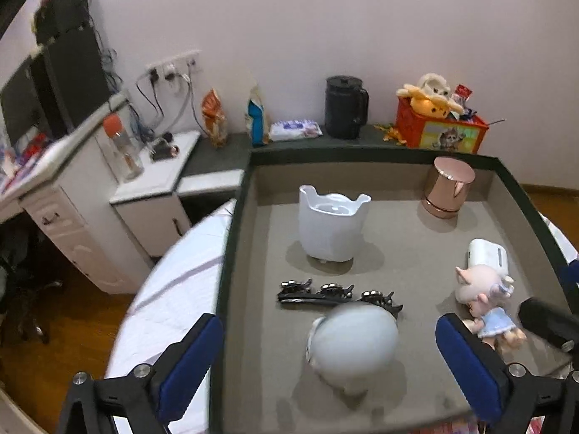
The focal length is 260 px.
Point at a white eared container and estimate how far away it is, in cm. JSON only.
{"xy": [331, 228], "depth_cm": 19.0}
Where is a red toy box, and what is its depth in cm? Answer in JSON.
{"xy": [440, 127], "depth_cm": 79.8}
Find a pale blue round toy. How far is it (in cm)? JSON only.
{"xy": [354, 347], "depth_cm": 11.5}
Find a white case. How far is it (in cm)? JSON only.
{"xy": [488, 256], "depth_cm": 19.8}
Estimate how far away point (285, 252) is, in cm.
22.4
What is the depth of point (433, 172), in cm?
23.7
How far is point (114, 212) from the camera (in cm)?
71.6
